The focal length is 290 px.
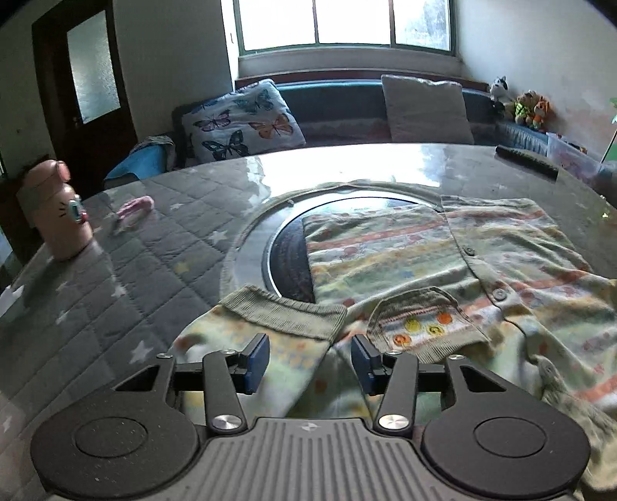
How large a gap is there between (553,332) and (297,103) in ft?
5.847

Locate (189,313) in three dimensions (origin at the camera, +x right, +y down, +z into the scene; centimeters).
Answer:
(-10.5, 3.7, 23.1)

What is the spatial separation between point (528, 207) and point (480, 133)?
6.011 feet

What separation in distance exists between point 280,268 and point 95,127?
99.25 inches

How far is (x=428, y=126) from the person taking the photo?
1.546m

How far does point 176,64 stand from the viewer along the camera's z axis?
1.378 meters

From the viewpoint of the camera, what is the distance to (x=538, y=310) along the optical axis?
0.191 m

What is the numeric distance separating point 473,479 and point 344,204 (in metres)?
0.341

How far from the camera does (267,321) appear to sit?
0.202 metres

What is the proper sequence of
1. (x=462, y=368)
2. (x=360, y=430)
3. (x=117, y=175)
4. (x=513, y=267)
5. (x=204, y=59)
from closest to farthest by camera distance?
(x=360, y=430)
(x=462, y=368)
(x=513, y=267)
(x=117, y=175)
(x=204, y=59)

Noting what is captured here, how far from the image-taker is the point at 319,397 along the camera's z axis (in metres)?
0.162

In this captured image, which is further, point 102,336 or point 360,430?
point 102,336

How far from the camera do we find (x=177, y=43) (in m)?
1.283

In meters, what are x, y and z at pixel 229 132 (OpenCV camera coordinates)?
(-0.436, -0.742, 1.365)

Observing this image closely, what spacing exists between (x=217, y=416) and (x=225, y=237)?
27.2 centimetres

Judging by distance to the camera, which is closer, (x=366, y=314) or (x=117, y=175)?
(x=366, y=314)

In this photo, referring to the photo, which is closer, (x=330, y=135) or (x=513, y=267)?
(x=513, y=267)

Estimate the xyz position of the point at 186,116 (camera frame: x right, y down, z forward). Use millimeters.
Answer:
(-739, -918, 1411)

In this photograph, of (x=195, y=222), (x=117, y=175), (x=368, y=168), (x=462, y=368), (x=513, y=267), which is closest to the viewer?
(x=462, y=368)

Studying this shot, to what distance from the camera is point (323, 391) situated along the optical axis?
16.4cm

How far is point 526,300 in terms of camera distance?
202mm

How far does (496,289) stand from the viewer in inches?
8.44

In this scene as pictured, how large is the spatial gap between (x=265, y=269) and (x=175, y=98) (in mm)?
1921
